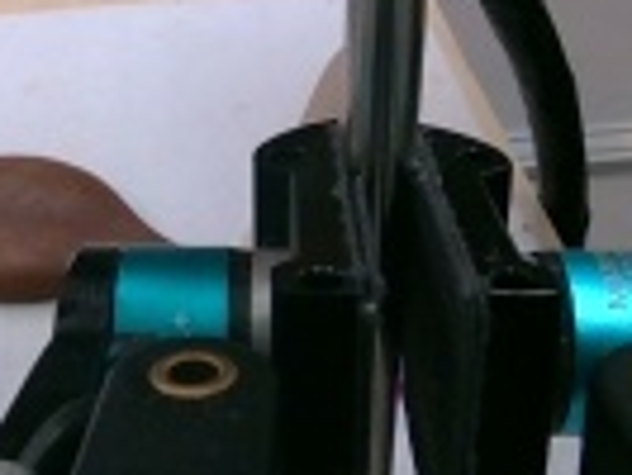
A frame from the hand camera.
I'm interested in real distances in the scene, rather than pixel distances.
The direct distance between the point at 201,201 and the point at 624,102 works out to 132.4 cm.
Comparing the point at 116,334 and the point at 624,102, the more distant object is the point at 624,102.
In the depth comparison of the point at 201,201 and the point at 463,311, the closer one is the point at 463,311.
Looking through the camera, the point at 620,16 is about 179.1 cm away.
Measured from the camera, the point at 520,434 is 8.3 cm away.
